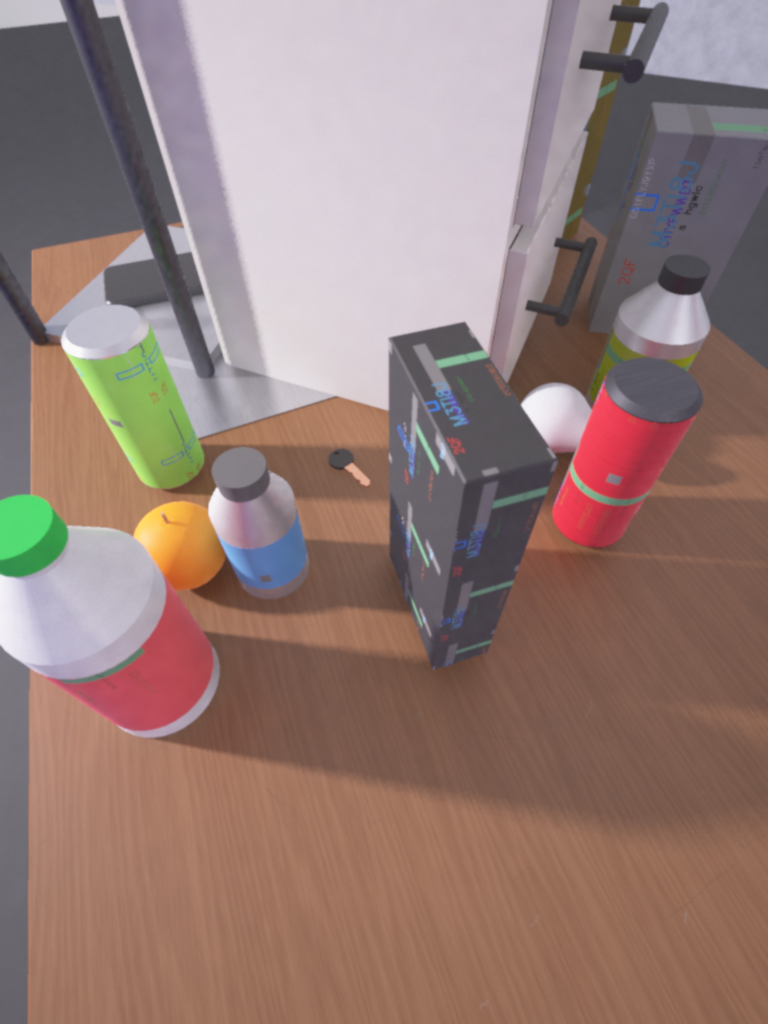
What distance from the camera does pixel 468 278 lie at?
0.358m

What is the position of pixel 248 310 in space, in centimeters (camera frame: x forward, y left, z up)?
(45.8, 11.4, 16.9)

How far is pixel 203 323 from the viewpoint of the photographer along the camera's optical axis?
546 mm

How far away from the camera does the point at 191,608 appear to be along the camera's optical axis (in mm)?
374

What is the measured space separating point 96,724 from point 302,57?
15.73 inches

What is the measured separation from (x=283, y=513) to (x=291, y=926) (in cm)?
21.2

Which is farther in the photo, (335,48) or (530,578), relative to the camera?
(530,578)

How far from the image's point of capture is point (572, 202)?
0.607m

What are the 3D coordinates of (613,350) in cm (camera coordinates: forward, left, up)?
(42.4, -17.8, 12.6)

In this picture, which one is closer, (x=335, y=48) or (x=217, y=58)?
(x=335, y=48)

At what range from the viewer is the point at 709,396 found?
1.613 ft

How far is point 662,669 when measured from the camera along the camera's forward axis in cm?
34.5

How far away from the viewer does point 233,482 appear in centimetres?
29.7

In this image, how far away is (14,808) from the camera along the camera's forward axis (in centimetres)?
84.7

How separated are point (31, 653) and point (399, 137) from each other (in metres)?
0.323

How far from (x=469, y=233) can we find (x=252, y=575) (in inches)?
9.97

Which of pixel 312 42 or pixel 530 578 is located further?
pixel 530 578
